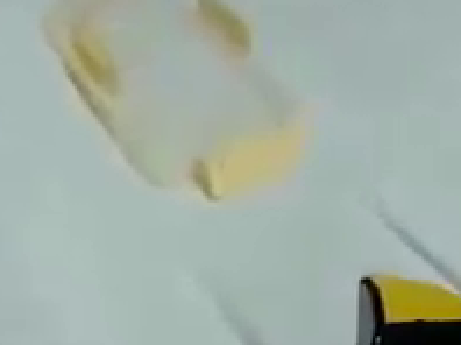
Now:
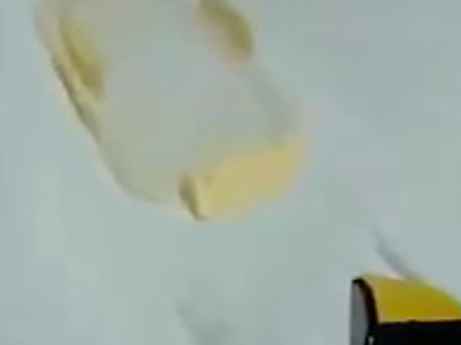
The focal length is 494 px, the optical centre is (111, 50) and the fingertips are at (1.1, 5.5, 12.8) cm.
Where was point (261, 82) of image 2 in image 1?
[262, 76]
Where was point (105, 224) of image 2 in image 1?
[126, 210]
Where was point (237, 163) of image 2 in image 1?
[245, 147]
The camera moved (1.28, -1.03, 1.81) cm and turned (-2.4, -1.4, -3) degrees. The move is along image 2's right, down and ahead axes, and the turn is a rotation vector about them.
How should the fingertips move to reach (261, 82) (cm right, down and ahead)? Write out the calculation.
In image 1: (262, 76)
Lens distortion: small
Without the rotation = (262, 76) rotated by (2.4, 1.4, 3) degrees = (274, 64)
Parallax in y = 64 - 82 = -18 px
Pixels from centre = 64 - 50 = 14 px
Depth = (focal length · move down - pixels from centre · move ahead) / parallax = (494 · (-1.03) - 14 · 1.81) / (-18) = (-508.82 - 25.34) / (-18) = -534.16 / (-18) = 29.7 cm
Right of the camera ≈ 9.3 cm
Down from the camera ≈ 2.0 cm
From the fingertips = (right, down, depth) - fingertips = (9.3, 2.0, 29.7) - (1.1, 5.5, 12.8) = (8.2, -3.5, 16.9) cm
Between the fingers? no
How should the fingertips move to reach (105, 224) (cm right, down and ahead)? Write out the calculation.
In image 1: (126, 210)
Lens distortion: small
Without the rotation = (126, 210) rotated by (2.4, 1.4, 3) degrees = (130, 188)
Parallax in y = 188 - 224 = -36 px
Pixels from centre = 188 - 50 = 138 px
Depth = (focal length · move down - pixels from centre · move ahead) / parallax = (494 · (-1.03) - 138 · 1.81) / (-36) = (-508.82 - 249.78) / (-36) = -758.6 / (-36) = 21.1 cm
Right of the camera ≈ -0.3 cm
Down from the camera ≈ 7.8 cm
From the fingertips = (right, down, depth) - fingertips = (-0.3, 7.8, 21.1) - (1.1, 5.5, 12.8) = (-1.4, 2.3, 8.3) cm
Between the fingers? no
